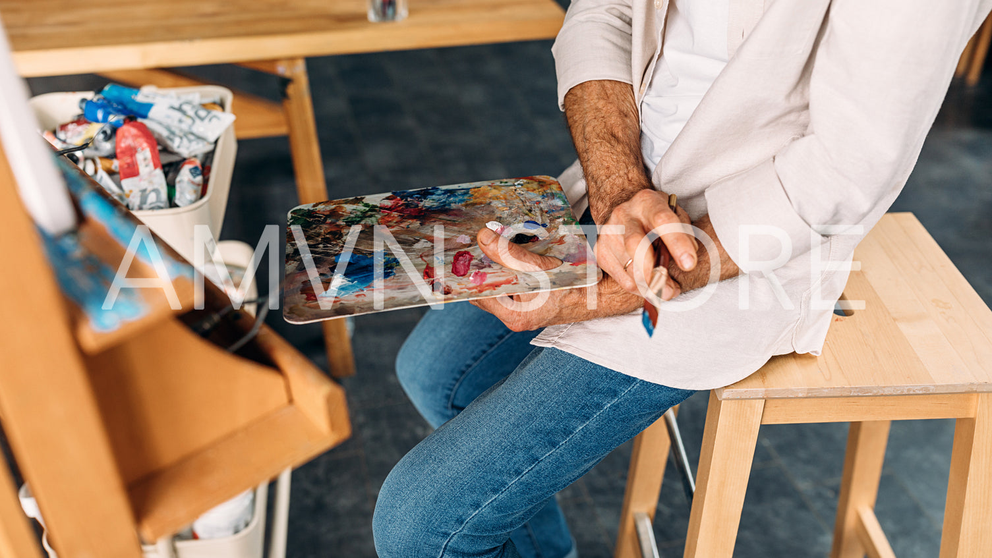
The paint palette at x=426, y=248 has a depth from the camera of 1.20 m.
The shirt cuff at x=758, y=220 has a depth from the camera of 1.20 m.
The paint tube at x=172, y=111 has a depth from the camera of 1.58 m.
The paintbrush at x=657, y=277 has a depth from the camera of 1.18 m.
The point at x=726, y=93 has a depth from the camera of 1.22 m.
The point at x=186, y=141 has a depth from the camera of 1.55 m.
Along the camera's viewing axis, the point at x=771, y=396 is 1.25 m out.
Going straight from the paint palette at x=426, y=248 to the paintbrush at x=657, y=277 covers 0.27 m.
